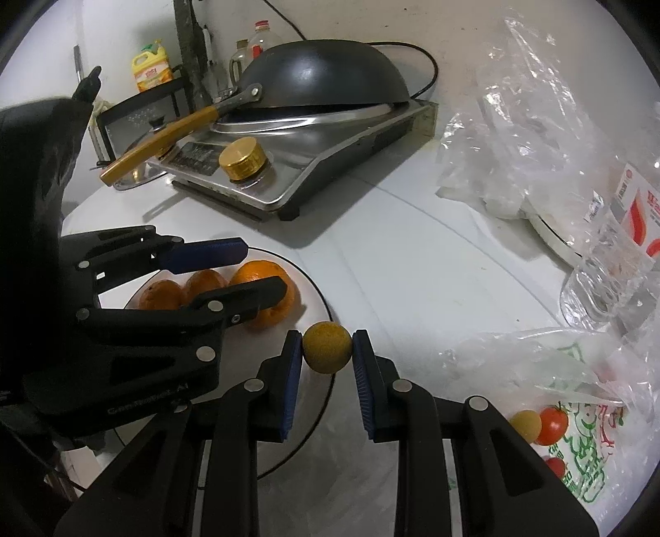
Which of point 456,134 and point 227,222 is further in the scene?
point 227,222

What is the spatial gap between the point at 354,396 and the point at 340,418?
17 millimetres

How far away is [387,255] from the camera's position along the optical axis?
0.742 feet

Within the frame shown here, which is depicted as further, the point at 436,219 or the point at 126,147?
the point at 126,147

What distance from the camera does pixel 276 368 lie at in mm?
91

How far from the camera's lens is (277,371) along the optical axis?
89mm

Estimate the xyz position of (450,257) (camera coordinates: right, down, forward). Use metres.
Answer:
(0.118, -0.012, 0.221)

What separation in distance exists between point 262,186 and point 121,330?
155mm

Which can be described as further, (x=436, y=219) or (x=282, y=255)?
(x=436, y=219)

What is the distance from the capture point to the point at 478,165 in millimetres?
230

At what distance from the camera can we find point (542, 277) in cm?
19.5

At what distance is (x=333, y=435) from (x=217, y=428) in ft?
0.310

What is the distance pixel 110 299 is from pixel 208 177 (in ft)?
0.582

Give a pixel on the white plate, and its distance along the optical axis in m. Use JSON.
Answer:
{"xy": [316, 298], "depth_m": 0.161}

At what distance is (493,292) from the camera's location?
0.622 feet

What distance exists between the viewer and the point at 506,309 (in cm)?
17.8

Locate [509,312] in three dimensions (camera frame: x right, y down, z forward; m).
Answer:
(0.157, 0.037, 0.175)

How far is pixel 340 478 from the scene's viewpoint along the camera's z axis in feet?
0.351

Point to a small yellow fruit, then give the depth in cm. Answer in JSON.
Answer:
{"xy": [328, 347], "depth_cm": 10.9}
